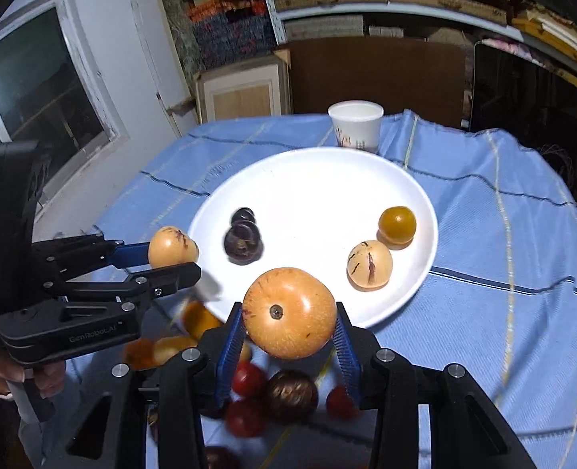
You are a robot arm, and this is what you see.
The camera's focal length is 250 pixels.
Q1. Between the spot at (423, 371) and the spot at (383, 75), which is further from where the shot was taken?
A1. The spot at (383, 75).

Q2. Which is closer to where the photo was taken from, the spot at (154, 175) or the orange-yellow fruit at (290, 312)?
A2. The orange-yellow fruit at (290, 312).

Q3. Give me the depth of the spot at (358, 385). Use cm.
A3. 6.3 cm.

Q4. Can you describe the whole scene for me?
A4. A white plate holding a few round fruit-like items sits on a blue striped cloth, with a small white cup behind it. More round items in red, orange and dark brown are gathered in front of the plate, where black gripper fingers reach in. There is a window on the left and some framed or boxy objects in the background.

Q5. What depth would a depth sensor at the camera report for the spot at (217, 195)? Use cm.
A5. 29.8 cm.

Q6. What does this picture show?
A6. A black gripper is close to a round orange-brown fruit-like object, with a white plate and more fruit-like items on a blue cloth behind it.

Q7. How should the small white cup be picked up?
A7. Gently, by its sides, keeping it upright.

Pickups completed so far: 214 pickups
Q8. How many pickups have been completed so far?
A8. So far, 214 pickups have been completed.

